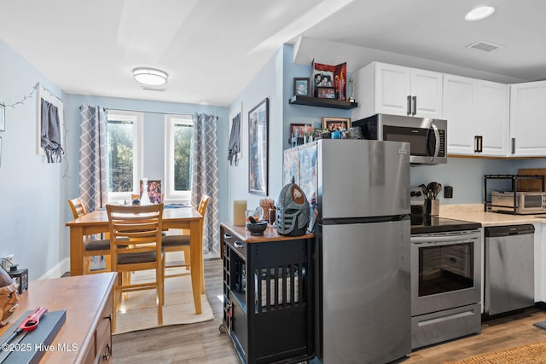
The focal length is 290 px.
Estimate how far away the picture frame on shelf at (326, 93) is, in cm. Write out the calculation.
Endpoints: (315, 92), (335, 93)
Actual size ~ 17.7 cm
Size in the image = sqrt((335 - 315)**2 + (93 - 92)**2) = 20 px
Distance from the camera = focal length * actual size / size in the image = 290 * 17.7 / 20 = 256.6 cm
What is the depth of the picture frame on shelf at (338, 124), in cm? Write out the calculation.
Endpoints: (321, 123), (351, 125)
Actual size ~ 26.5 cm
Size in the image = sqrt((351 - 321)**2 + (125 - 123)**2) = 30 px
Distance from the camera = focal length * actual size / size in the image = 290 * 26.5 / 30 = 256.2 cm
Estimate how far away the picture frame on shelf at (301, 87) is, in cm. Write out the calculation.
Endpoints: (301, 77), (301, 96)
Actual size ~ 16.4 cm
Size in the image = 96 - 77 = 19 px
Distance from the camera = focal length * actual size / size in the image = 290 * 16.4 / 19 = 250.3 cm
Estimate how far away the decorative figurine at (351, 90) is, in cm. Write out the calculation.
Endpoints: (350, 76), (351, 102)
Actual size ~ 23.7 cm
Size in the image = sqrt((351 - 350)**2 + (102 - 76)**2) = 26 px
Distance from the camera = focal length * actual size / size in the image = 290 * 23.7 / 26 = 264.3 cm
